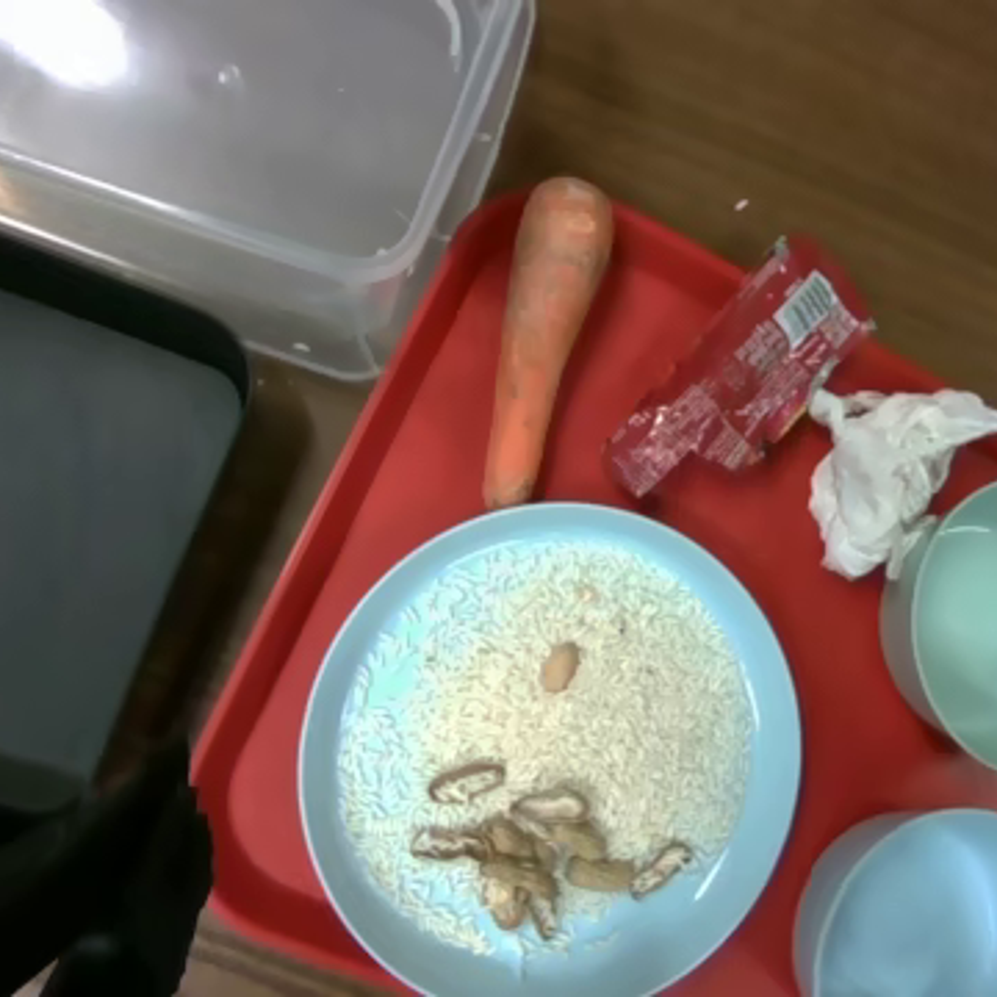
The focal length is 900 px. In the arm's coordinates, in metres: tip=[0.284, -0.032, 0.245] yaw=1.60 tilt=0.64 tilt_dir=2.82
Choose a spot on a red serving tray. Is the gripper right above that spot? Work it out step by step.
Red serving tray: at (884, 765)
Going straight down, the gripper lands at: (464, 682)
Error right in the picture ≈ 0.178 m
Error up in the picture ≈ -0.035 m
Picture right, in the arm's axes = (cos(yaw), sin(yaw)) = (cos(1.60), sin(1.60)) = (-0.029, 1.000)
Picture up, in the arm's axes = (-sin(yaw), cos(yaw)) = (-1.000, -0.029)
Move = error right * picture right + error up * picture up = 0.178 * (-0.029, 1.000) + (-0.035) * (-1.000, -0.029) = (0.030, 0.179) m
Target = tip + move = (0.284, -0.032) + (0.030, 0.179) = (0.314, 0.147) m
Distance to move = sqrt(0.030^2 + 0.179^2) = 0.181 m
Lined up (within 0.02 m)? 0.181 >= 0.02, so no
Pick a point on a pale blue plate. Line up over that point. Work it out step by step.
Pale blue plate: at (654, 937)
Going straight down, the gripper lands at: (464, 682)
Error right in the picture ≈ 0.074 m
Error up in the picture ≈ -0.095 m
Picture right, in the arm's axes = (cos(yaw), sin(yaw)) = (cos(1.60), sin(1.60)) = (-0.029, 1.000)
Picture up, in the arm's axes = (-sin(yaw), cos(yaw)) = (-1.000, -0.029)
Move = error right * picture right + error up * picture up = 0.074 * (-0.029, 1.000) + (-0.095) * (-1.000, -0.029) = (0.093, 0.077) m
Target = tip + move = (0.284, -0.032) + (0.093, 0.077) = (0.377, 0.045) m
Distance to move = sqrt(0.093^2 + 0.077^2) = 0.121 m
Lined up already (within 0.02 m)? 0.121 >= 0.02, so no
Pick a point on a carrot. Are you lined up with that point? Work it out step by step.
Carrot: at (563, 234)
Going straight down, the gripper lands at: (464, 682)
Error right in the picture ≈ 0.027 m
Error up in the picture ≈ 0.164 m
Picture right, in the arm's axes = (cos(yaw), sin(yaw)) = (cos(1.60), sin(1.60)) = (-0.029, 1.000)
Picture up, in the arm's axes = (-sin(yaw), cos(yaw)) = (-1.000, -0.029)
Move = error right * picture right + error up * picture up = 0.027 * (-0.029, 1.000) + 0.164 * (-1.000, -0.029) = (-0.165, 0.022) m
Target = tip + move = (0.284, -0.032) + (-0.165, 0.022) = (0.119, -0.010) m
Distance to move = sqrt((-0.165)^2 + 0.022^2) = 0.166 m
Lined up (within 0.02 m)? 0.166 >= 0.02, so no
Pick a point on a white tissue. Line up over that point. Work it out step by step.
White tissue: at (901, 433)
Going straight down, the gripper lands at: (464, 682)
Error right in the picture ≈ 0.170 m
Error up in the picture ≈ 0.101 m
Picture right, in the arm's axes = (cos(yaw), sin(yaw)) = (cos(1.60), sin(1.60)) = (-0.029, 1.000)
Picture up, in the arm's axes = (-sin(yaw), cos(yaw)) = (-1.000, -0.029)
Move = error right * picture right + error up * picture up = 0.170 * (-0.029, 1.000) + 0.101 * (-1.000, -0.029) = (-0.106, 0.167) m
Target = tip + move = (0.284, -0.032) + (-0.106, 0.167) = (0.178, 0.135) m
Distance to move = sqrt((-0.106)^2 + 0.167^2) = 0.198 m
Lined up already (within 0.02 m)? 0.198 >= 0.02, so no
